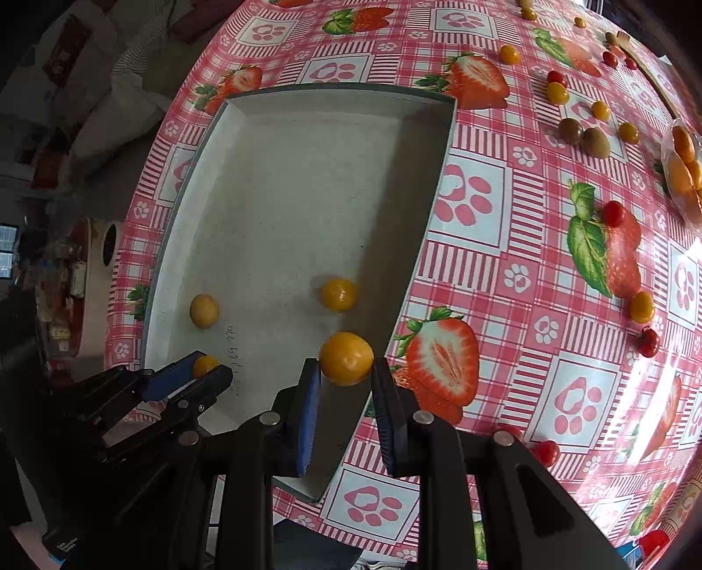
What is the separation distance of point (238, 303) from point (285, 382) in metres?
0.073

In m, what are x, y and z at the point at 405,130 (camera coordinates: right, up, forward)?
(0.046, 0.128, 0.171)

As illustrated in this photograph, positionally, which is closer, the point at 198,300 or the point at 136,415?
the point at 198,300

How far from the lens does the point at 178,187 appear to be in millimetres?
231

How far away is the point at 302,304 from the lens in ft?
0.620

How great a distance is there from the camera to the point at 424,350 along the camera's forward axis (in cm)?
16.8

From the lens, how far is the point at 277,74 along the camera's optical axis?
218mm

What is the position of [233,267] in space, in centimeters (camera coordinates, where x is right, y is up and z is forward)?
(-9.2, 2.7, 21.0)

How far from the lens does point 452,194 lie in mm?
164

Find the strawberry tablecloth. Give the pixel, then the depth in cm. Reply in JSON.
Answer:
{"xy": [505, 211], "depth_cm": 15.3}

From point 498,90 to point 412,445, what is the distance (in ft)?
0.854

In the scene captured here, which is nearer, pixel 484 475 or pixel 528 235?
pixel 484 475

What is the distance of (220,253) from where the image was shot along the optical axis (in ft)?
0.708

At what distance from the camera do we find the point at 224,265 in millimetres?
213

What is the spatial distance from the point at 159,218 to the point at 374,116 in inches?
9.15

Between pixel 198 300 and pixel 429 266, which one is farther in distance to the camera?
pixel 198 300

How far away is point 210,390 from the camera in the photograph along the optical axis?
150mm

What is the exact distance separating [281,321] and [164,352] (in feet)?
0.501
